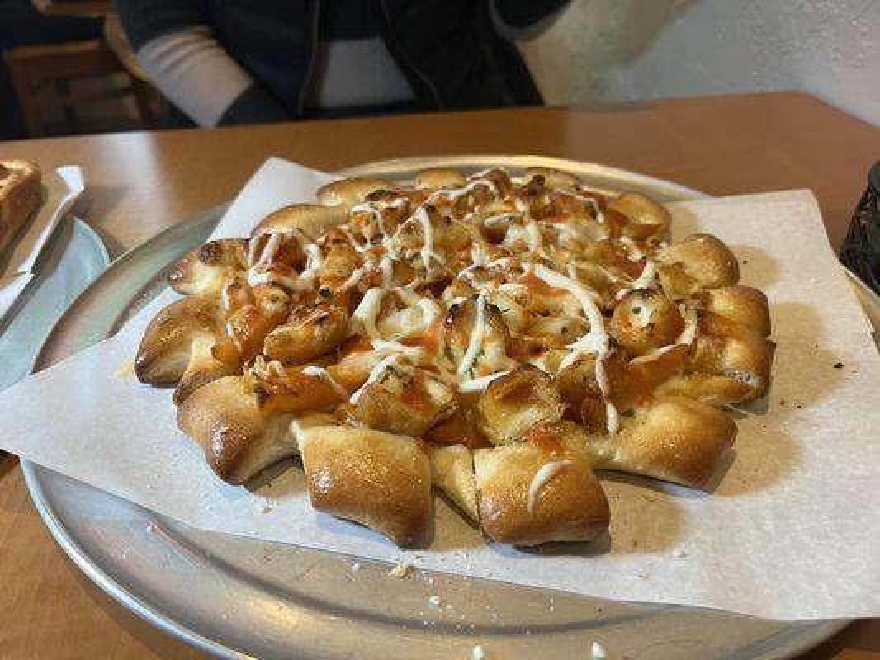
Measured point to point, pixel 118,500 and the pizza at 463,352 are 18 cm apart.
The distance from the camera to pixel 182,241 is 79 cm.
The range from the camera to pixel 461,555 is 56 cm.
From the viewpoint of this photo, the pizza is 62 cm away.
